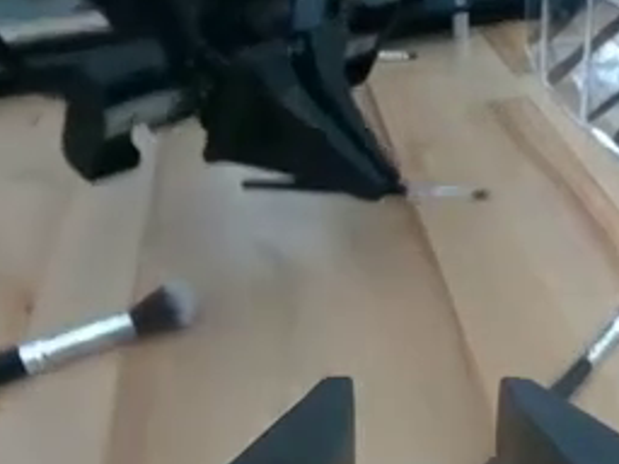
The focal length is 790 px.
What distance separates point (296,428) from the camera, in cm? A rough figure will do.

9 cm

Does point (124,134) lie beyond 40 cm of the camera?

no

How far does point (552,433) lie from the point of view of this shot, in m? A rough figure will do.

0.08 m

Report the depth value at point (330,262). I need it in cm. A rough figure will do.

36 cm

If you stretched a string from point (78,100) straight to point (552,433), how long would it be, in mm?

254 mm

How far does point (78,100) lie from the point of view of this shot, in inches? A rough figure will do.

12 in

